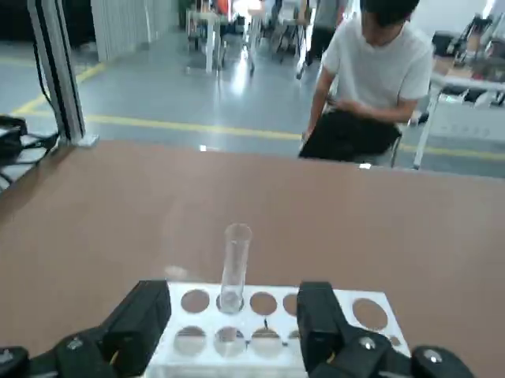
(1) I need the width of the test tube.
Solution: 17 mm
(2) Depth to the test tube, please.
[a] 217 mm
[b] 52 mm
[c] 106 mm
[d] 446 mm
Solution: a
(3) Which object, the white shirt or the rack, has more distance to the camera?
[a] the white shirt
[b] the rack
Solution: a
